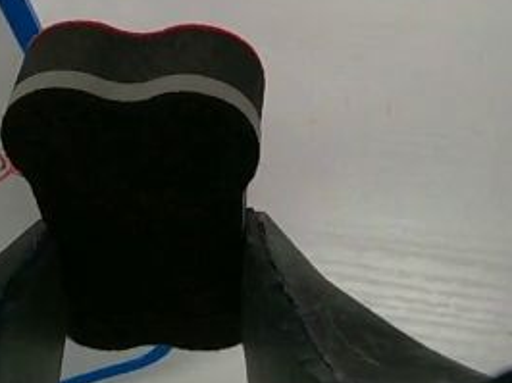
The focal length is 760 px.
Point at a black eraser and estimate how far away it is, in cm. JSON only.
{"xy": [139, 147], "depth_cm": 11.7}
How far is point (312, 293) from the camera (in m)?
0.102
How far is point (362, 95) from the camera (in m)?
0.307
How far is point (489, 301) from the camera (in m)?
0.281
